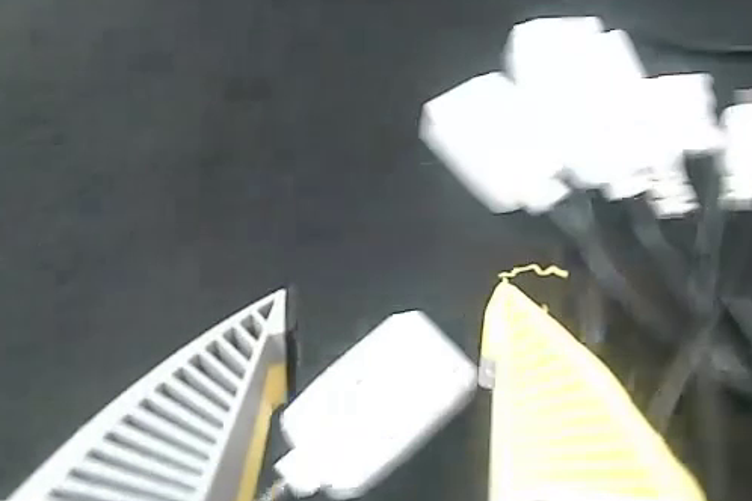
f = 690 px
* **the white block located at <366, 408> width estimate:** 3 cm
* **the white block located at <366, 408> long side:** 6 cm
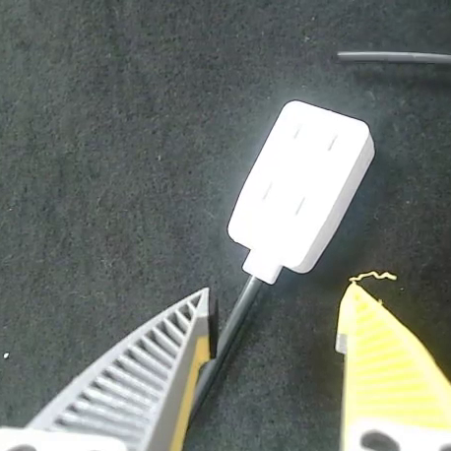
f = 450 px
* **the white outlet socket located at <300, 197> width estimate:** 3 cm
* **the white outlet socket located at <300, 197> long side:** 5 cm
